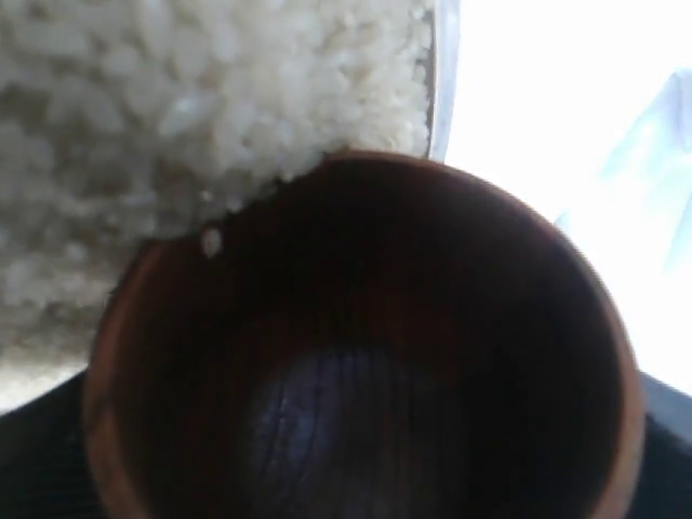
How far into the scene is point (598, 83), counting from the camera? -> 26.6 centimeters
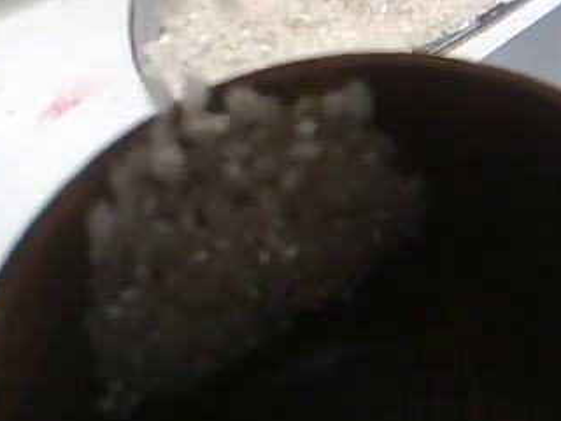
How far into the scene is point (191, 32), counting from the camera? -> 20.7 centimeters
